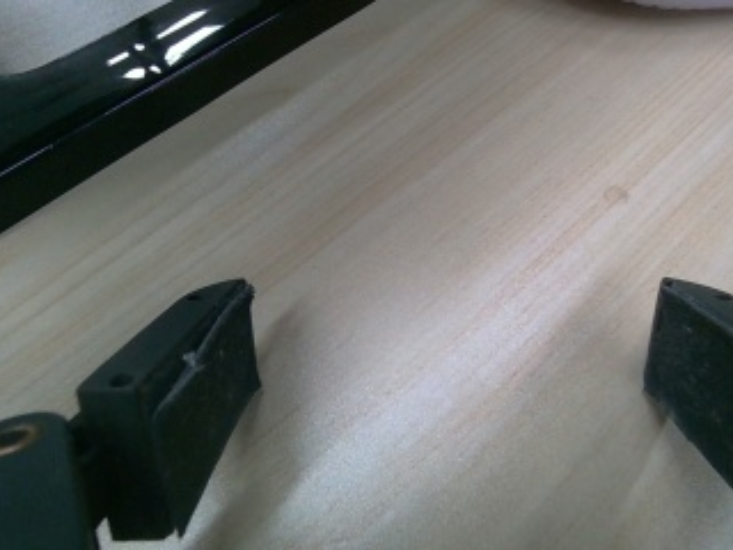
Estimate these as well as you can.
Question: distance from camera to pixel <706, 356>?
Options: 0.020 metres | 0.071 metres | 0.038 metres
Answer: 0.071 metres

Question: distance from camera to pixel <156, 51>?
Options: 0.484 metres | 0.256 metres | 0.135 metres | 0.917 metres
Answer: 0.135 metres

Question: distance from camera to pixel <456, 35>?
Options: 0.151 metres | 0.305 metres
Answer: 0.151 metres

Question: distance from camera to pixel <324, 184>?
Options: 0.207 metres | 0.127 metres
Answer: 0.127 metres

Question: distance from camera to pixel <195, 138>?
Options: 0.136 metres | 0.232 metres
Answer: 0.136 metres

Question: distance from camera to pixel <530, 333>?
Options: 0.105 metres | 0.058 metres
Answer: 0.105 metres

